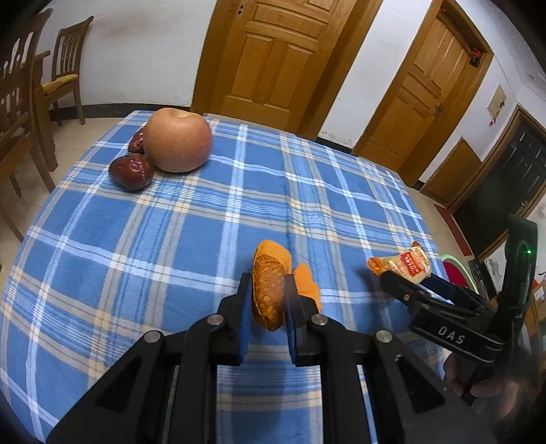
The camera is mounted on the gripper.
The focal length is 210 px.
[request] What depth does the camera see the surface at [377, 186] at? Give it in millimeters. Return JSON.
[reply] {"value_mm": 320}
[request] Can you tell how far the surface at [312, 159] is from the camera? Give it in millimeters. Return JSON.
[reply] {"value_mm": 300}
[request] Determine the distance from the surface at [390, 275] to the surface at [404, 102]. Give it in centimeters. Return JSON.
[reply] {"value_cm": 203.6}
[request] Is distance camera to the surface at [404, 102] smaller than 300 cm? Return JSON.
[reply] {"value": true}
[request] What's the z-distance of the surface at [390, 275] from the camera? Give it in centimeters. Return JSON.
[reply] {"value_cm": 15.5}
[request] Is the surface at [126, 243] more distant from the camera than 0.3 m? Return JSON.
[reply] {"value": false}
